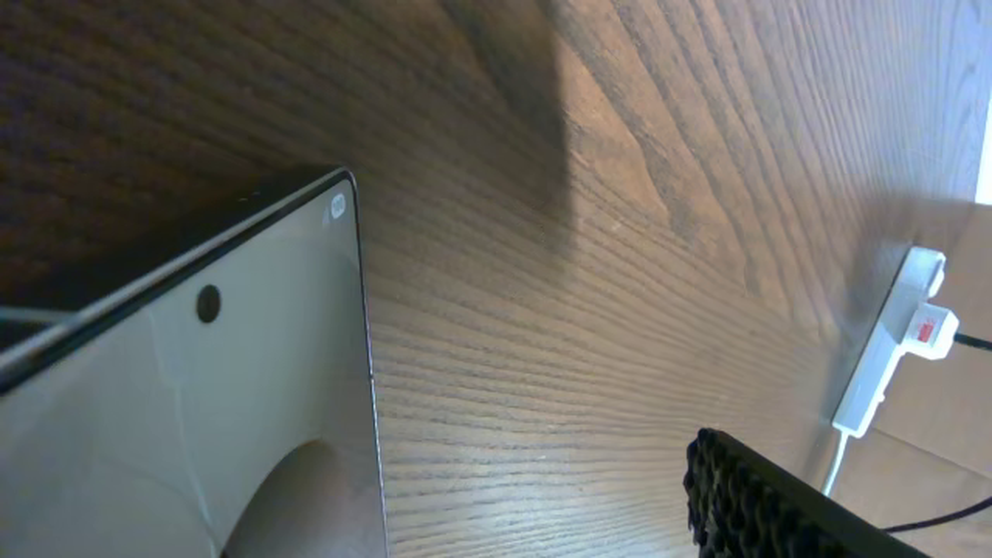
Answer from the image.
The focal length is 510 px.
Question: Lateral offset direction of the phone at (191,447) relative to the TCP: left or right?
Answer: Left.

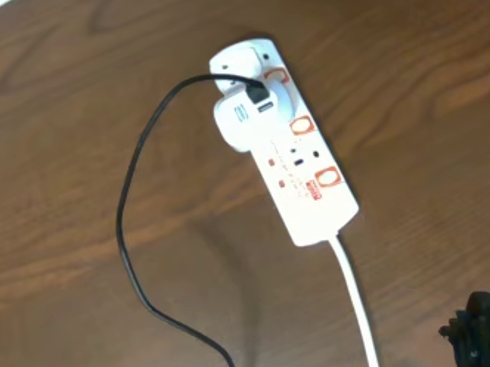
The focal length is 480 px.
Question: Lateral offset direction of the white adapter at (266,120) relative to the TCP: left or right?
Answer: Right.

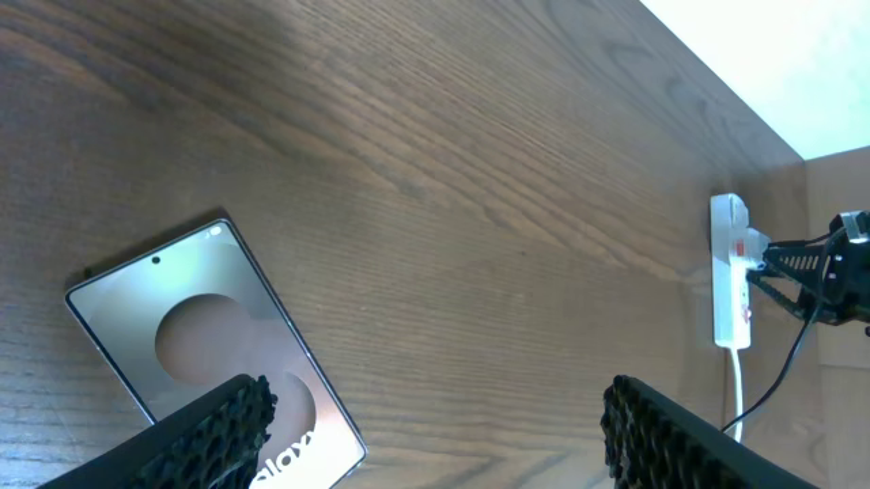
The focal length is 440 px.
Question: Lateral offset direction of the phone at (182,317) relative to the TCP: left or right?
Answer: Left.

